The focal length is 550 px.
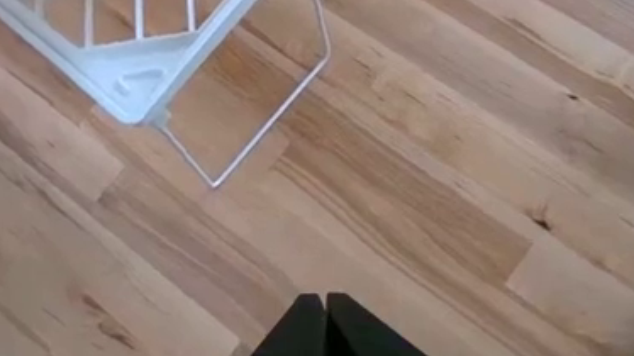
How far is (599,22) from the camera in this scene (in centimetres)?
39.4

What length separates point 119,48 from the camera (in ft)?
0.811

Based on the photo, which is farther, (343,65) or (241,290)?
(343,65)

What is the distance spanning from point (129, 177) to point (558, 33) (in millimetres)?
313

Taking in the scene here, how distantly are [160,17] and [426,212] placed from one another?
243 mm

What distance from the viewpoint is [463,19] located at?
40.1 centimetres

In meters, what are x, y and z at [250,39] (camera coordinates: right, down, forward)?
(-0.050, -0.100, 0.407)

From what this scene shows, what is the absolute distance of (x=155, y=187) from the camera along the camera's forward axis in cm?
38.4

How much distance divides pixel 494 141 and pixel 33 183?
32.7 cm

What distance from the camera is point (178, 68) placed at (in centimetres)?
23.5

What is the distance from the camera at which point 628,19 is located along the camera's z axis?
0.394m

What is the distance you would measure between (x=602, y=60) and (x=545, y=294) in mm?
163

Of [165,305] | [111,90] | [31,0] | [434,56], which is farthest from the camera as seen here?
[434,56]

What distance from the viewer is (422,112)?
1.268ft

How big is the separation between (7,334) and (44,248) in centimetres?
6.5

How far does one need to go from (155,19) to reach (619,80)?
32.9 centimetres

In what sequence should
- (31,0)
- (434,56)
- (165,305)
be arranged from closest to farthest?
1. (31,0)
2. (165,305)
3. (434,56)

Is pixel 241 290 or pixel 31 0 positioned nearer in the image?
pixel 31 0

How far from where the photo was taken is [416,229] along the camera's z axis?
0.367 meters

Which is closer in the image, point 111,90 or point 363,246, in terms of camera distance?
point 111,90

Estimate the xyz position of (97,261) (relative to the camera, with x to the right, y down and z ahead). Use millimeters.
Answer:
(-154, 59, 373)

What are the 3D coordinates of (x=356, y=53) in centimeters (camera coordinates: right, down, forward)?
(2.7, -8.7, 40.0)

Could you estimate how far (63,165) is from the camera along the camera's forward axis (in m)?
0.391
